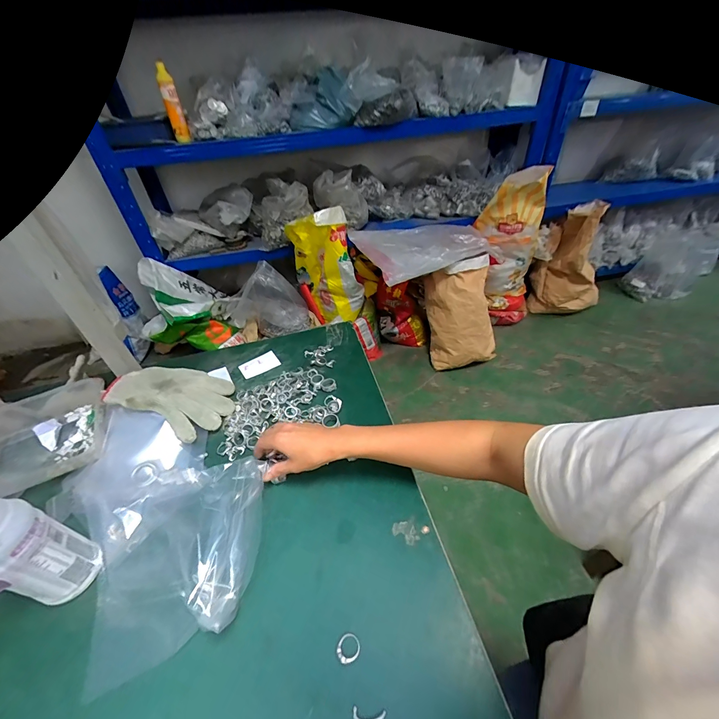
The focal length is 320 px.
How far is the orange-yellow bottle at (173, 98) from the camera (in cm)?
124.4
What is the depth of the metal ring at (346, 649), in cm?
32.6
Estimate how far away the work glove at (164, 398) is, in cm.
56.4
